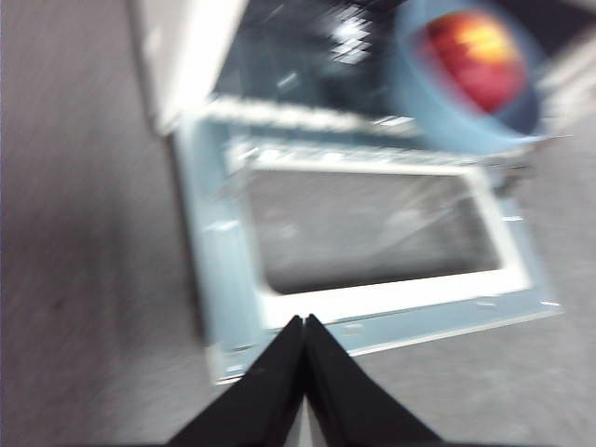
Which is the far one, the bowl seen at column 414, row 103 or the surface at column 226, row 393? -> bowl seen at column 414, row 103
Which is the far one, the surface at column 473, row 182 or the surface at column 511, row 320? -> surface at column 473, row 182
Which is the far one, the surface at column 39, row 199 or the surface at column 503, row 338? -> surface at column 503, row 338
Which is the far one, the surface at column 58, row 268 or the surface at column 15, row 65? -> surface at column 15, row 65
